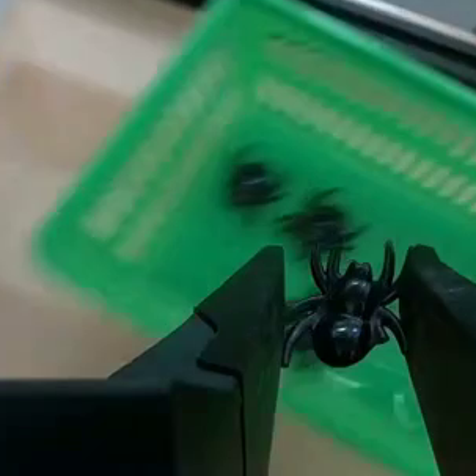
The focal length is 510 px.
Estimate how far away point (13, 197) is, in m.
0.19
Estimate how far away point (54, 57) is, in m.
0.22
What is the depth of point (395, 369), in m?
0.18
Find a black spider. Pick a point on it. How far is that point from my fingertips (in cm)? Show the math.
Where the fingertips would meet: at (351, 278), depth ≈ 10.9 cm
Black spider: at (316, 225), depth ≈ 20.1 cm
Forward = object depth − fingertip depth = 20.1 − 10.9 = 9.2 cm
Right of the fingertips ≈ -0.5 cm
Down from the fingertips ≈ -0.5 cm
Straight-line distance = √(forward² + right² + down²) = √(9.2² + (-0.5)² + (-0.5)²) = 9.2 cm
